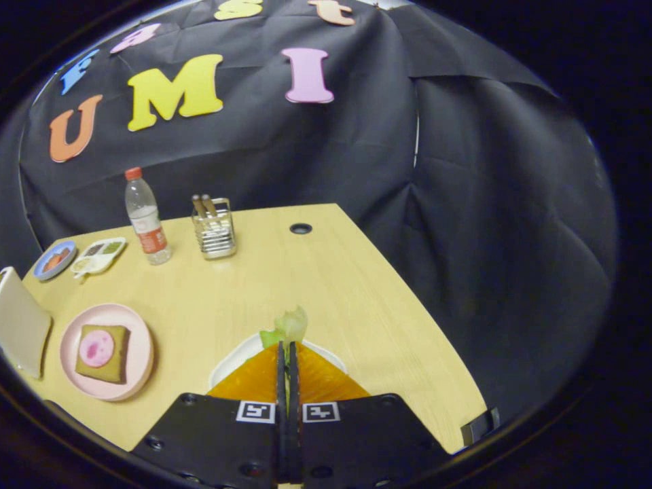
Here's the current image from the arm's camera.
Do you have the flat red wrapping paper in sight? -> Nope
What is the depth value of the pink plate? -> The depth is 159 millimetres.
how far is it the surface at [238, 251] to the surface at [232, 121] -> About 516 millimetres, straight-line.
